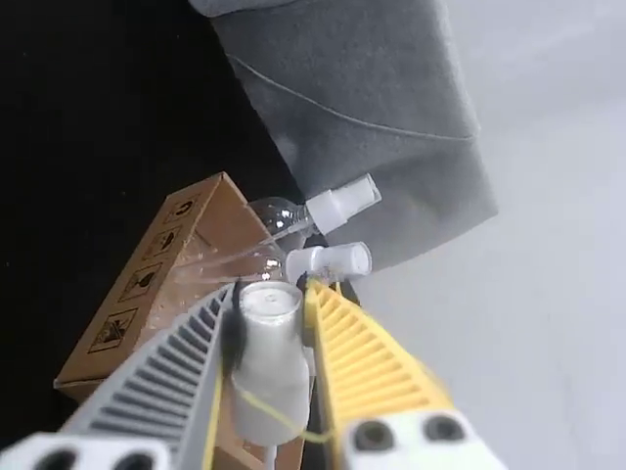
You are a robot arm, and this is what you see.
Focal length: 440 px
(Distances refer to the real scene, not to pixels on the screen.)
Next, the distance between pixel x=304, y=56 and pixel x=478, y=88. 64.8 centimeters
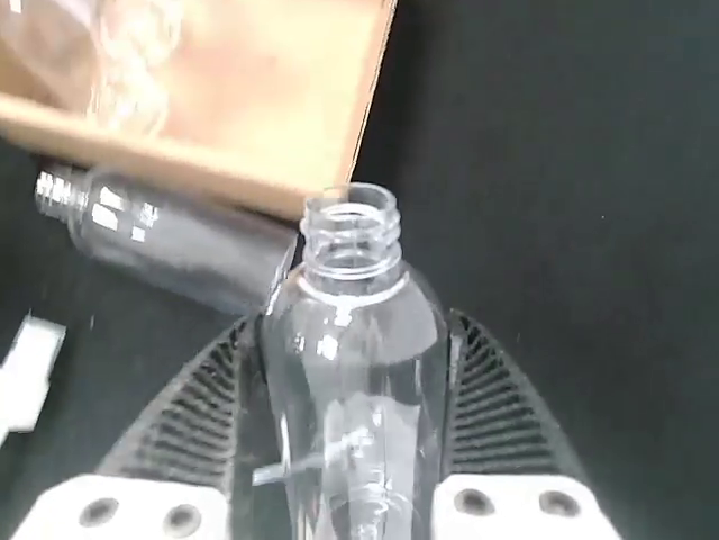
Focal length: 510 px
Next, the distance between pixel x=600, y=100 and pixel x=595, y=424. 16.9 centimeters
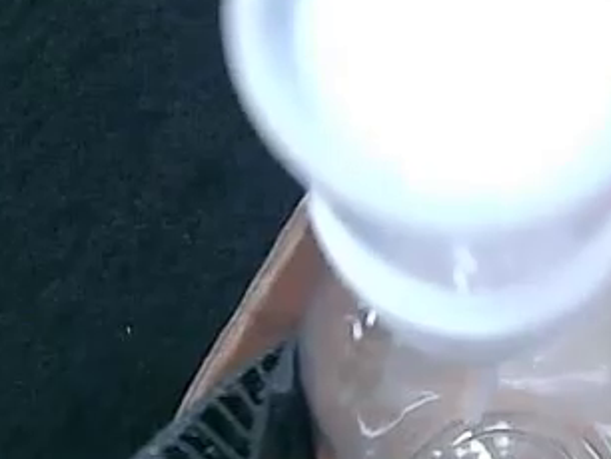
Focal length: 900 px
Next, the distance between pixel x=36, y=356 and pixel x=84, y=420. 2.0 centimeters
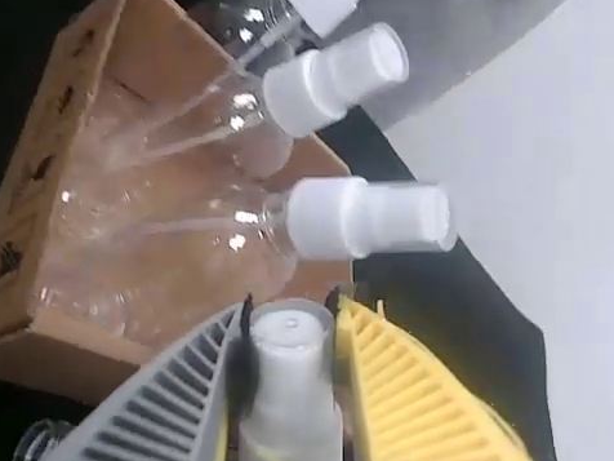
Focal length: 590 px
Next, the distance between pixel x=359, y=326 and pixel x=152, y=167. 18.2 centimeters
